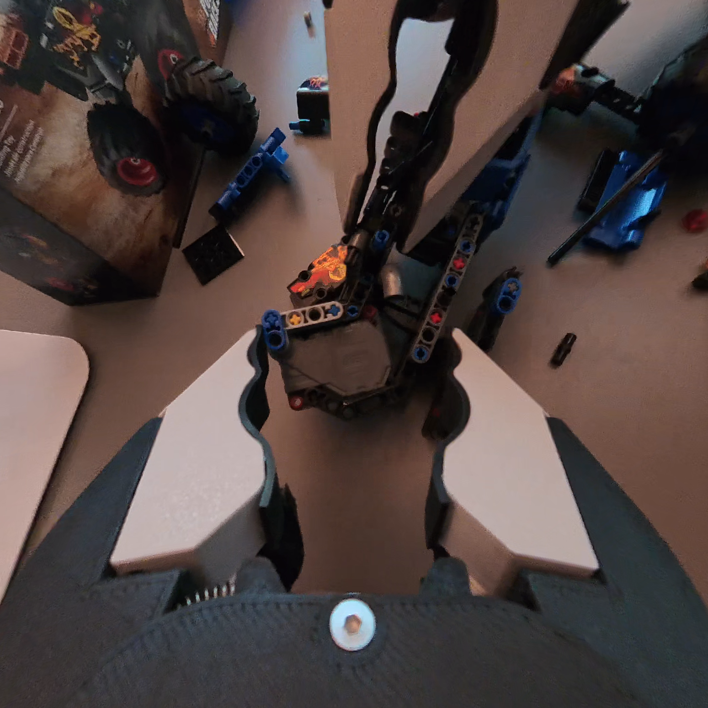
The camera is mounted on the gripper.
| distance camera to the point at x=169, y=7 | 10 inches |
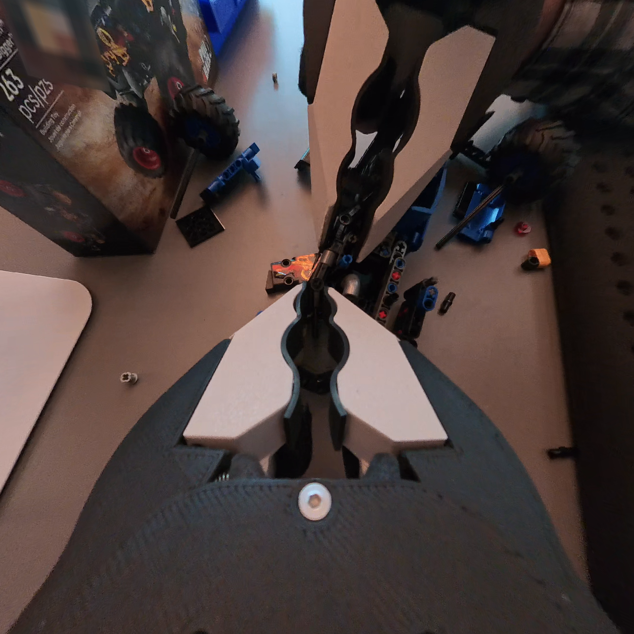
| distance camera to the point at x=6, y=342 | 8 inches |
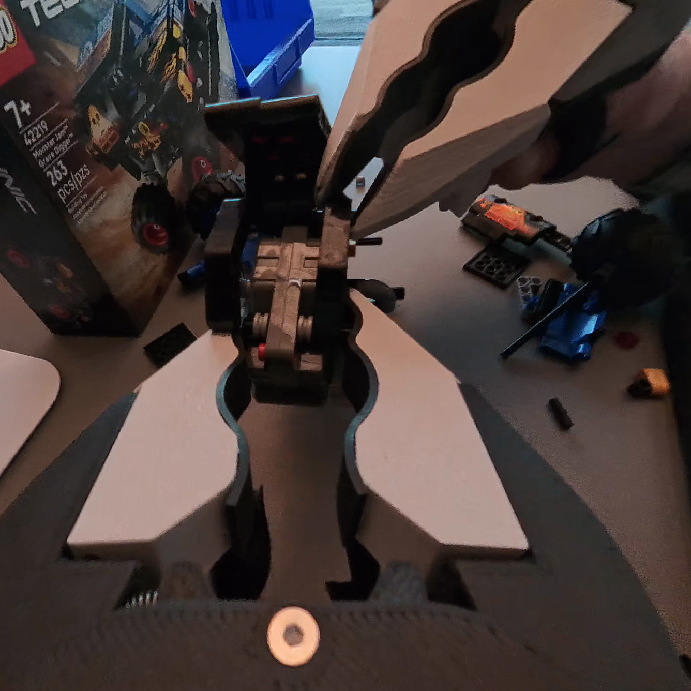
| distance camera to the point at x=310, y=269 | 5 inches |
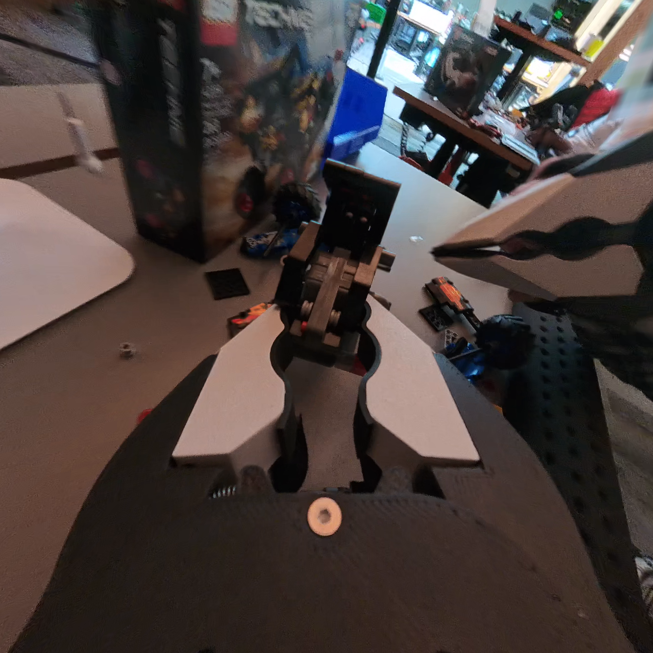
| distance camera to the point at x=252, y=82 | 8 inches |
